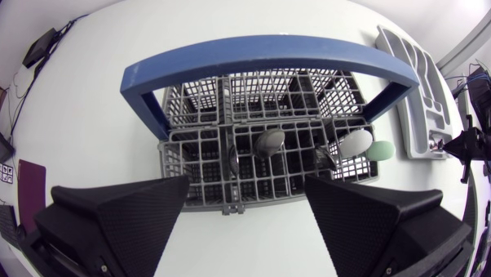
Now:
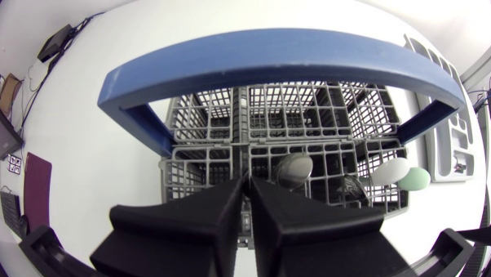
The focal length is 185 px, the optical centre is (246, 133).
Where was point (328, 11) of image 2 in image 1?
[303, 8]
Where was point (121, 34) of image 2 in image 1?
[107, 36]
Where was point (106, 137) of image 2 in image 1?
[99, 134]
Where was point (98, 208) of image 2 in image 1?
hidden
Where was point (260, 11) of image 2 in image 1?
[239, 9]
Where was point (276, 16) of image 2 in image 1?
[253, 14]
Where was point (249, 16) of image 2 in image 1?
[229, 15]
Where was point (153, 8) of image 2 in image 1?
[137, 9]
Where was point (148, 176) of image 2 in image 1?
[142, 167]
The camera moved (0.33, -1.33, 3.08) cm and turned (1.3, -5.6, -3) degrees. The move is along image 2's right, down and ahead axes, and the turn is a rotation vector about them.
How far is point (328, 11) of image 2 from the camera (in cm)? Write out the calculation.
Match in image 1: (303, 8)
Lens distortion: too large to triangulate
Depth ≈ 37.2 cm
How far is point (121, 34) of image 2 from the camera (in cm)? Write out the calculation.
Match in image 1: (107, 36)
Lens distortion: too large to triangulate
Depth ≈ 36.9 cm
